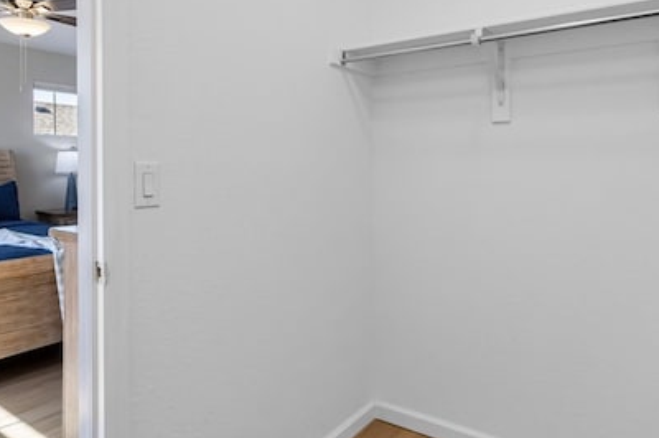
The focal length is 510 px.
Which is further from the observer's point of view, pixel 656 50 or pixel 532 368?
pixel 532 368

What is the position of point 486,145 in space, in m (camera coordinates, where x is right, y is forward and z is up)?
(0.63, 2.07, 0.30)

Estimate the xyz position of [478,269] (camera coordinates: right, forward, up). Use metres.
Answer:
(0.60, 2.13, -0.20)

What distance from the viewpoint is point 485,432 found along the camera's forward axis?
2.17 metres

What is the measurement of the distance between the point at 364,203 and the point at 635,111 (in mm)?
1072

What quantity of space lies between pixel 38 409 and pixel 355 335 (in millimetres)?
1654

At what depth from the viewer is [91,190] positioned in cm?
119

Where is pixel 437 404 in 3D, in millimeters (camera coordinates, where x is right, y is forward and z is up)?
(454, 2268, -787)

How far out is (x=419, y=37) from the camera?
1852mm

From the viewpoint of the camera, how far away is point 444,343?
2236 mm

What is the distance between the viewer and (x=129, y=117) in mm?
1253

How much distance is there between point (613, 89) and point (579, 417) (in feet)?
3.92

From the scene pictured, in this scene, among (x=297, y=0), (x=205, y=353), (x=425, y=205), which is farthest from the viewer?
(x=425, y=205)

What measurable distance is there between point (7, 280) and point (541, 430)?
271cm

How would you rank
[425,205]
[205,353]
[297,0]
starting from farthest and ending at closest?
1. [425,205]
2. [297,0]
3. [205,353]

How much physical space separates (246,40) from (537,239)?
1.31 metres

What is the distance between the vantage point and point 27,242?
10.2 feet

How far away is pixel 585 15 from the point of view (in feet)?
5.25

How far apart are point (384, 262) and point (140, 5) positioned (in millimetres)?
1519

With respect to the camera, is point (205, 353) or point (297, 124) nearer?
point (205, 353)

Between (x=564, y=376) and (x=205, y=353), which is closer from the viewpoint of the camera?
(x=205, y=353)

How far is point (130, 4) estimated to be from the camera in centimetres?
124

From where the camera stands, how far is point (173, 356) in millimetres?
1440
